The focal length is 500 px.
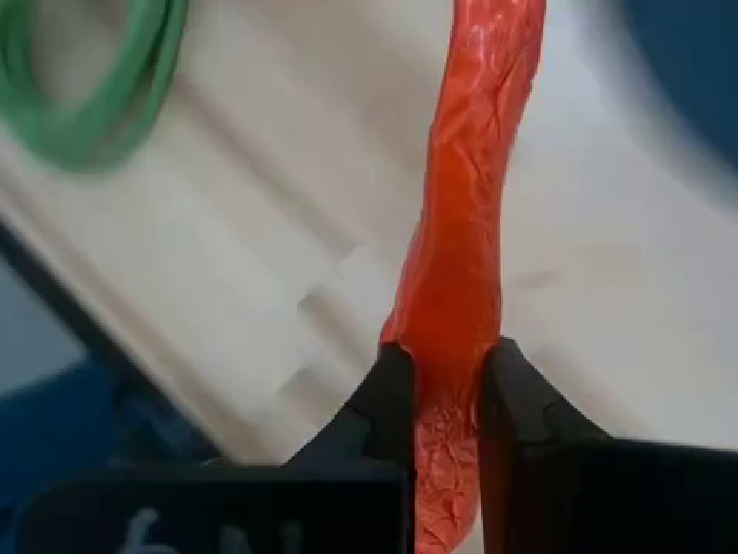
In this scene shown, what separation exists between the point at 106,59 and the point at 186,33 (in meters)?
0.047

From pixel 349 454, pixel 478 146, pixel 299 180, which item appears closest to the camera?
pixel 349 454

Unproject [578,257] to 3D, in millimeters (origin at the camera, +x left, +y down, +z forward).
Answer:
(-97, -9, 228)

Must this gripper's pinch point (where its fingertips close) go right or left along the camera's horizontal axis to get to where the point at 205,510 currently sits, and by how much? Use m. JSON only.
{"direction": "left", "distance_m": 0.024}

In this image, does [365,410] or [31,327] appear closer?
[365,410]

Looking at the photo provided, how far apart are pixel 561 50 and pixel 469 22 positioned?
155 millimetres

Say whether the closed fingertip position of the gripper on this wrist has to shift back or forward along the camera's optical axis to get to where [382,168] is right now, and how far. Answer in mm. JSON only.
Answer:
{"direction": "forward", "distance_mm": 129}

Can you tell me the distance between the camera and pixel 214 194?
0.257 meters

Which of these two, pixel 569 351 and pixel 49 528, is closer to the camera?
pixel 49 528

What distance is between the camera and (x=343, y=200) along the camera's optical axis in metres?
0.245

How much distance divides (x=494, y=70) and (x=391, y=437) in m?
0.064

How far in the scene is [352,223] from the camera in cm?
24.6

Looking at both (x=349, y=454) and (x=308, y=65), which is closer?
(x=349, y=454)

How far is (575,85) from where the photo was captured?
0.215 metres

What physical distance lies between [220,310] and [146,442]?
84mm

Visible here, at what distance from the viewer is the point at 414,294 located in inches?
3.76

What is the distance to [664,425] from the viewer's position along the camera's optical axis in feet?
0.770

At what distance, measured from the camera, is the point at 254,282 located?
0.262 metres

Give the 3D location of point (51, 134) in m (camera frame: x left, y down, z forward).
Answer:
(0.163, -0.073, 0.256)

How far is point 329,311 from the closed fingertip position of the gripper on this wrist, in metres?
0.151

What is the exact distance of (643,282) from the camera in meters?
0.225

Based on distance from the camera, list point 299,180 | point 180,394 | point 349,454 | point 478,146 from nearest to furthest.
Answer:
point 349,454, point 478,146, point 299,180, point 180,394

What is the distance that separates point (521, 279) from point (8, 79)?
28.1 centimetres

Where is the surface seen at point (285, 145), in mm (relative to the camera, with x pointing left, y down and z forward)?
(41, -64, 245)

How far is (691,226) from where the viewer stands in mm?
217

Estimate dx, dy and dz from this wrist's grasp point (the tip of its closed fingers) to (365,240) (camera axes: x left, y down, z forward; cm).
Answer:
(1.4, -3.7, 13.7)

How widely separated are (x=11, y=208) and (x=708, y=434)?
0.384 meters
